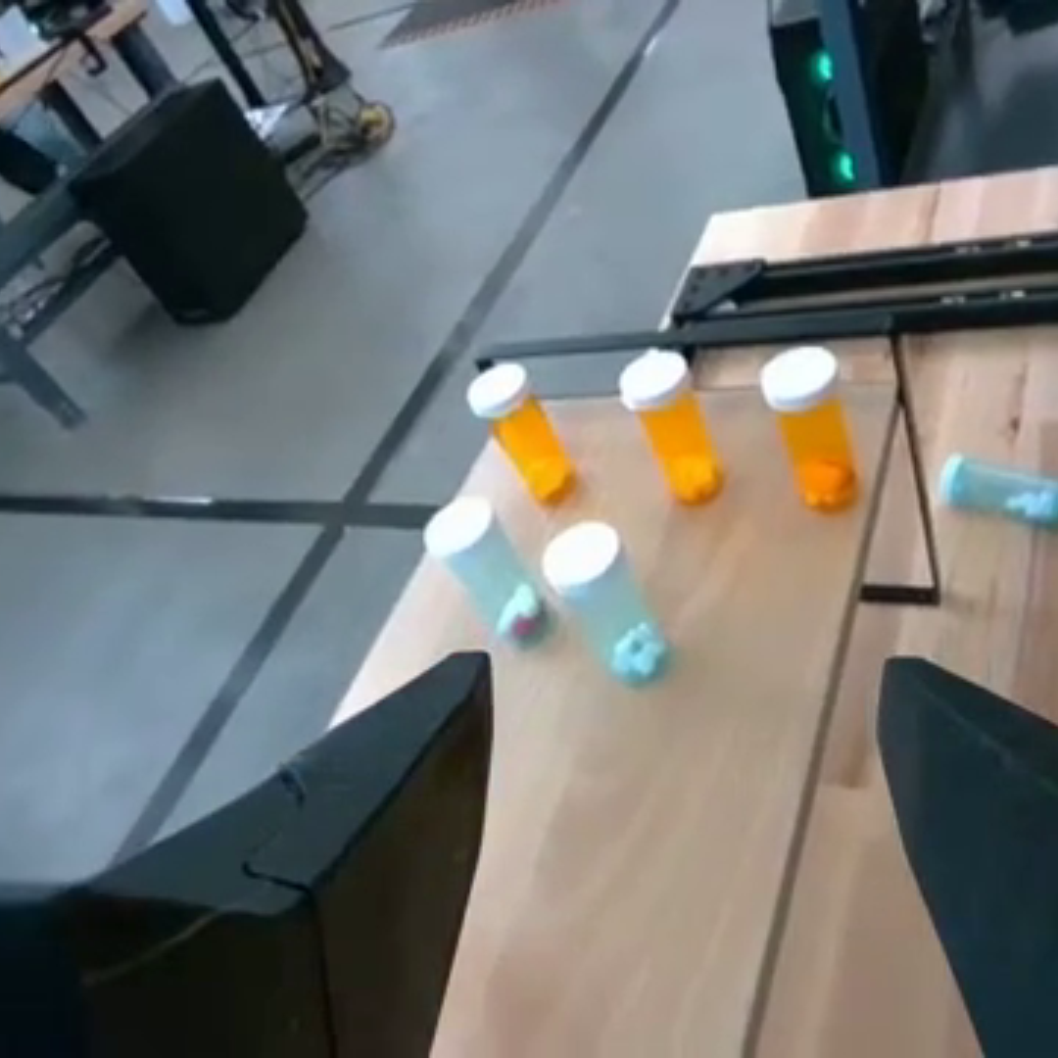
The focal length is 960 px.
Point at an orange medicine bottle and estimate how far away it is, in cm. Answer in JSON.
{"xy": [653, 380], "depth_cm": 35.4}
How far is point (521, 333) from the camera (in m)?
2.500
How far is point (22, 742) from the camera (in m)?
2.090
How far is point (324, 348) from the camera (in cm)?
285.7
